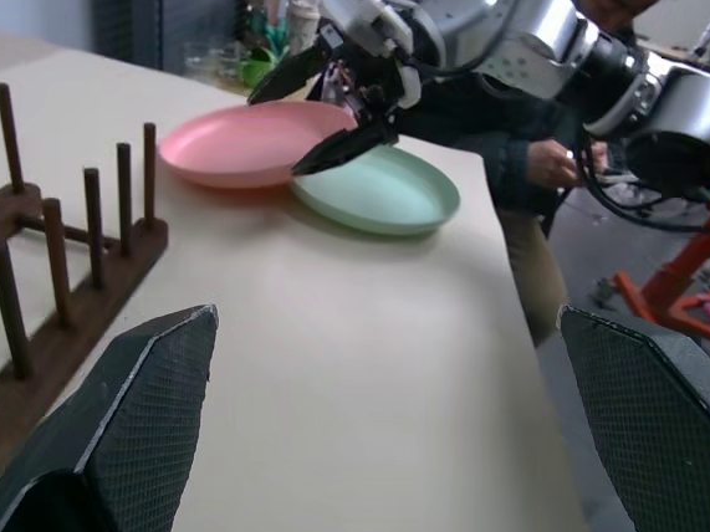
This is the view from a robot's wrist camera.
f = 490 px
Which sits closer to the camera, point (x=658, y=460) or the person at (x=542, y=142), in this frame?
Of point (x=658, y=460) and the person at (x=542, y=142), the one in front from the camera's view is point (x=658, y=460).
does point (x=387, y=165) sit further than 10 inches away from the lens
Yes.
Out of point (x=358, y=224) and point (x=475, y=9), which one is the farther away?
Seen from the camera, of point (x=358, y=224) and point (x=475, y=9) the further one is point (x=358, y=224).
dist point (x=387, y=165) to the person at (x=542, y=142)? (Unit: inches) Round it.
As the crow flies, point (x=387, y=165) to the person at (x=542, y=142) is 17 inches.
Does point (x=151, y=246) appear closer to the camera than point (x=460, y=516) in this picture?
No.
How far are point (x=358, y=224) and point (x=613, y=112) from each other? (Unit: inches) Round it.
The vector from point (x=358, y=224) to point (x=613, y=112) has a length of 9 inches.
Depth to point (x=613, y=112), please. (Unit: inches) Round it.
The camera sees point (x=613, y=112) at a depth of 15 inches.
